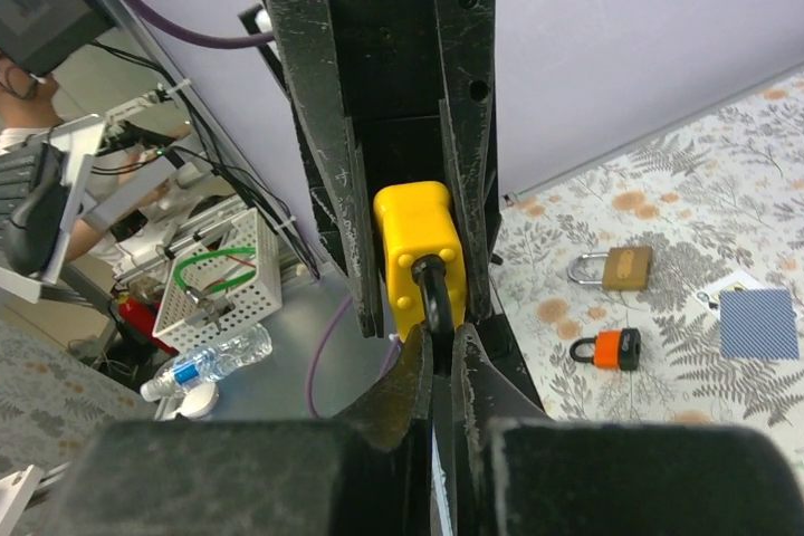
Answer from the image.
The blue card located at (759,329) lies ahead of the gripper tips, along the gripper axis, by 7 inches.
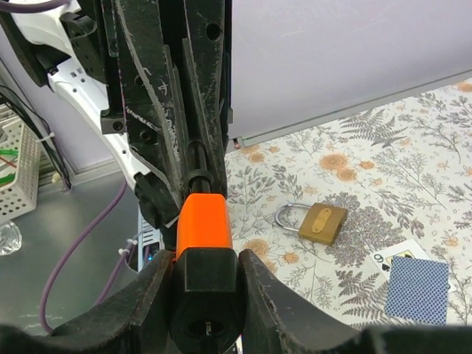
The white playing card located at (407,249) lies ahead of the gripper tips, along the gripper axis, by 8 inches.
